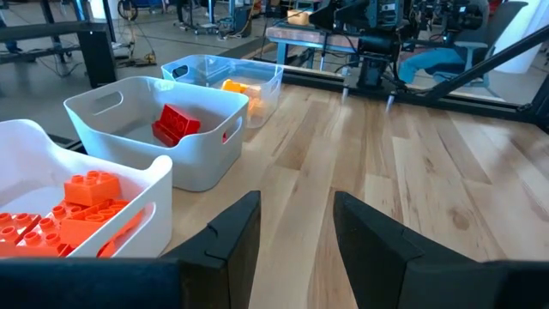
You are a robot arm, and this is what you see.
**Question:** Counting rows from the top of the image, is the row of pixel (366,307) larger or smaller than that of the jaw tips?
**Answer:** larger

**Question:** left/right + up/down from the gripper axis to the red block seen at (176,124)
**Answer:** 14.9 centimetres to the left, 3.3 centimetres down

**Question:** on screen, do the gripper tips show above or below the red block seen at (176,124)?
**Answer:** below

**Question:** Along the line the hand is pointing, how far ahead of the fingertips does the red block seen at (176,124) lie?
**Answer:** ~27.6 centimetres

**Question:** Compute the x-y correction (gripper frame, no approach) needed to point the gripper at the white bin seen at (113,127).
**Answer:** 24.3 centimetres to the left, 3.9 centimetres down

